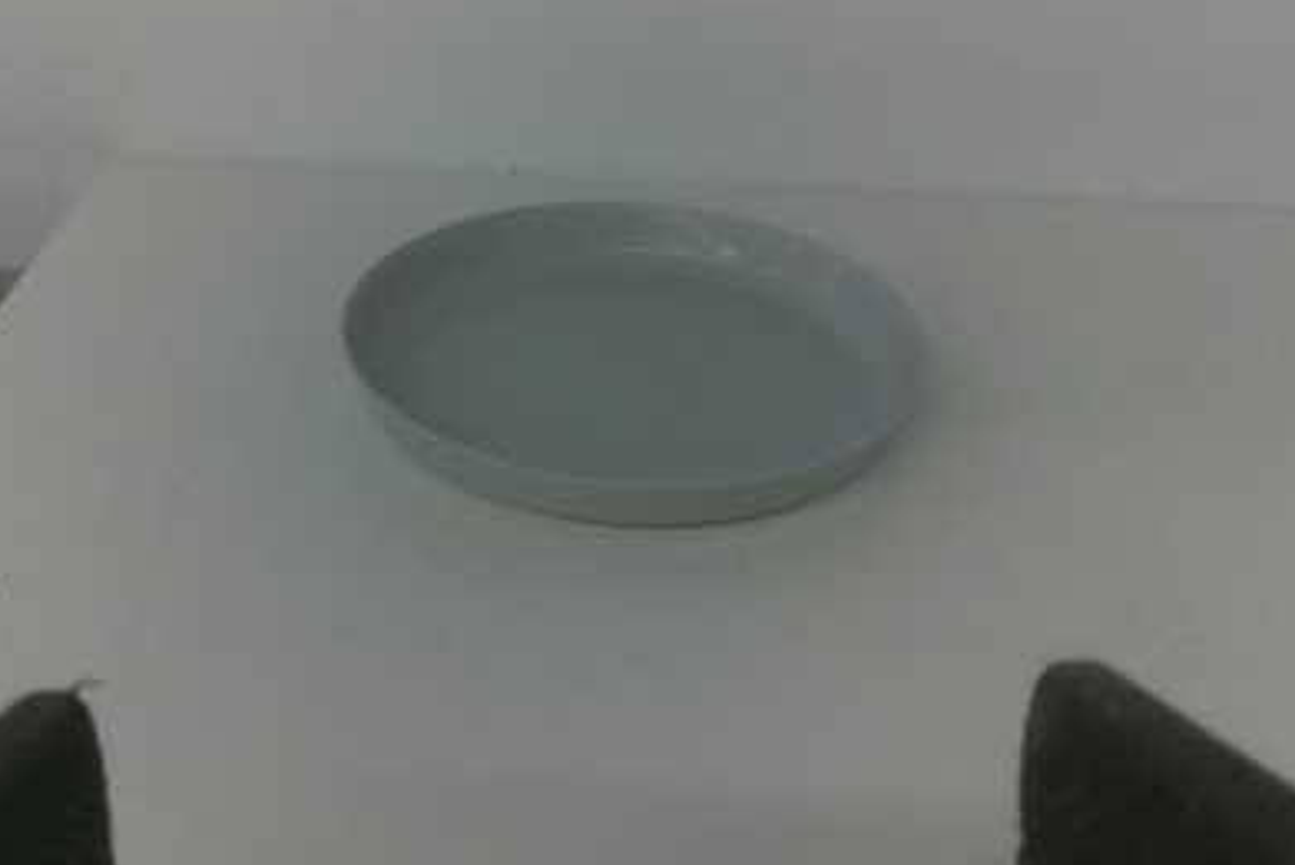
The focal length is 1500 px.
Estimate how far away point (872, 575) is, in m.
0.395
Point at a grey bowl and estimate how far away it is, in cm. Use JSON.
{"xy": [637, 362], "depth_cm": 48.4}
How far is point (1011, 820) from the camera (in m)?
0.324
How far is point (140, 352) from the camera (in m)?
0.484
